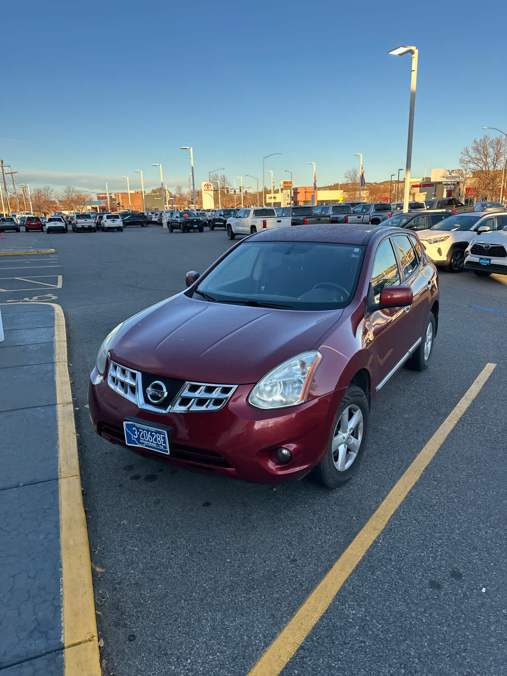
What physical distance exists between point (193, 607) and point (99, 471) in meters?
1.52

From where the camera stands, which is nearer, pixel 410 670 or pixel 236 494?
pixel 410 670

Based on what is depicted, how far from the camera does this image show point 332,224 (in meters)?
4.75

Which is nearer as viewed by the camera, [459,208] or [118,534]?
[118,534]

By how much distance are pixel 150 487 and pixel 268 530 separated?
0.93 metres

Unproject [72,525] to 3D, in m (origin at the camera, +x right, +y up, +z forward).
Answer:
(-1.07, -1.11, 2.85)

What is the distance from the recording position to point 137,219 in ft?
190

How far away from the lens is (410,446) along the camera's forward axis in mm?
3914

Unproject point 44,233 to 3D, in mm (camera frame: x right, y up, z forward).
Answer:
(-20093, 10036, 46406)

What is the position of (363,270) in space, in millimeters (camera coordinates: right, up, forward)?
(871, 535, 3797)

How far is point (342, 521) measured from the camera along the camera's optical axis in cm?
299

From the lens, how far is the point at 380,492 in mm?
3289

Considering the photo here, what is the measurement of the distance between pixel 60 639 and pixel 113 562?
1.82 feet

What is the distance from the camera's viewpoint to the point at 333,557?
269 centimetres

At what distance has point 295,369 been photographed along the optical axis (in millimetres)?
2826

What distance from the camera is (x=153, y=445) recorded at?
2844 mm

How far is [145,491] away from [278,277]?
1978mm

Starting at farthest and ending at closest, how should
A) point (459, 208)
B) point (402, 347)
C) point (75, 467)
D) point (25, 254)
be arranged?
point (459, 208) → point (25, 254) → point (402, 347) → point (75, 467)

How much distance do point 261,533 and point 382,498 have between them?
2.91 feet

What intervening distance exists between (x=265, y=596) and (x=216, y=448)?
78 centimetres

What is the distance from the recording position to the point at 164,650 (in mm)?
2137

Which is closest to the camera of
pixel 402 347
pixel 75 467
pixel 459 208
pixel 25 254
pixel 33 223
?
pixel 75 467

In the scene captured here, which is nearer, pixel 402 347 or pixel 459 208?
pixel 402 347
